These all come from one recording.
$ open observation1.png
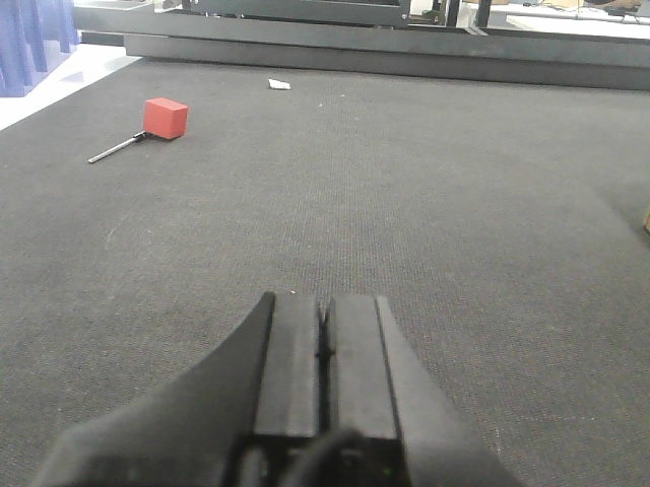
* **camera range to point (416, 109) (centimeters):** 75.9
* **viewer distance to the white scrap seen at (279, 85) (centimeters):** 82.5
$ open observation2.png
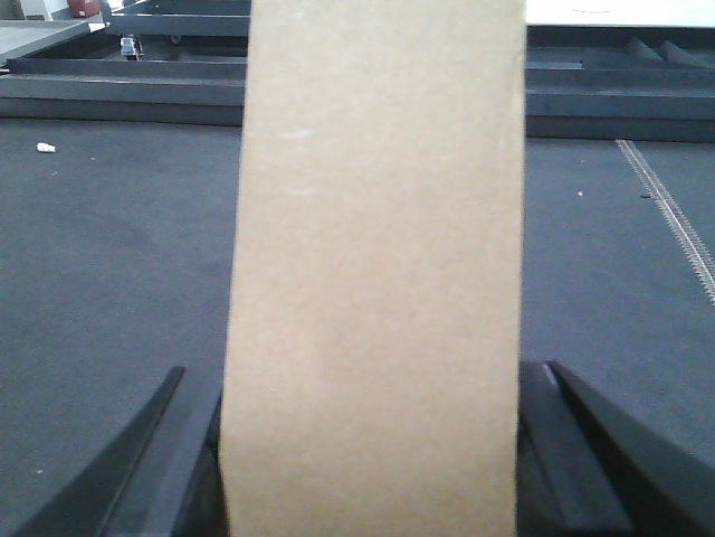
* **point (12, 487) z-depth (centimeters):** 43.3
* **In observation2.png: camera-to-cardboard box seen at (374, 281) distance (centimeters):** 8.9
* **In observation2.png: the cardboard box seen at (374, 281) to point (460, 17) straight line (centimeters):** 4.5
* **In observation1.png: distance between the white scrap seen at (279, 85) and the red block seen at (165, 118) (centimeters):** 30.5
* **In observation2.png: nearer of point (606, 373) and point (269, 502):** point (269, 502)
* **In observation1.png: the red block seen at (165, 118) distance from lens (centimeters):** 56.3
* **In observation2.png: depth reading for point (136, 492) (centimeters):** 7.3
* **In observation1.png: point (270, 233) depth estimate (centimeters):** 40.3
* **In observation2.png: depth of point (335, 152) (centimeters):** 9.0
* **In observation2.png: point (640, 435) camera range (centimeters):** 8.0
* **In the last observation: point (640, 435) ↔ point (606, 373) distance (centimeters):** 49.2
